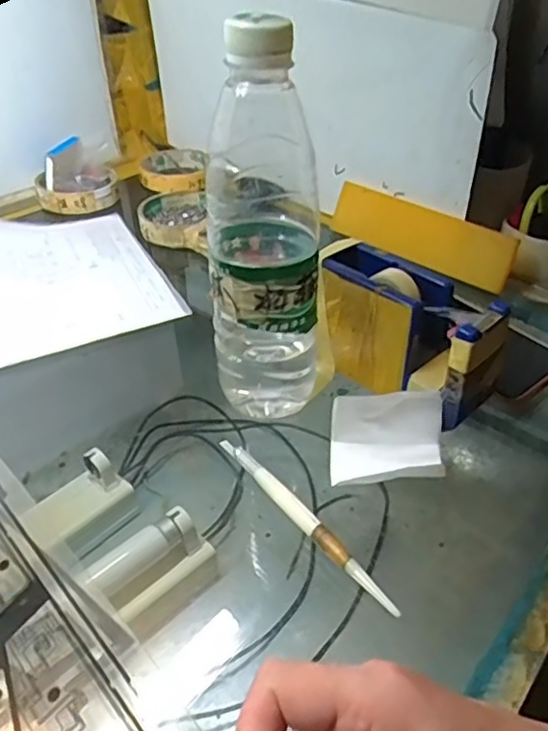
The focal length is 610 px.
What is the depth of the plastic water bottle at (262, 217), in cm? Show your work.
Opposite edges: (264, 13), (262, 420)
Physical size across the line of sight: about 23.4 cm
Size in pixels = sqrt((264 - 262)^2 + (420 - 13)^2) = 407 px
Depth = focal length * physical size / size in pixels = 610 * 23.4 / 407 = 35.1 cm
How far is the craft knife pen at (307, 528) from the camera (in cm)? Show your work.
Opposite edges: (224, 440), (400, 615)
Physical size across the line of sight: about 13.5 cm
Size in pixels = sqrt((400 - 224)^2 + (615 - 440)^2) = 248 px
Depth = focal length * physical size / size in pixels = 610 * 13.5 / 248 = 33.2 cm
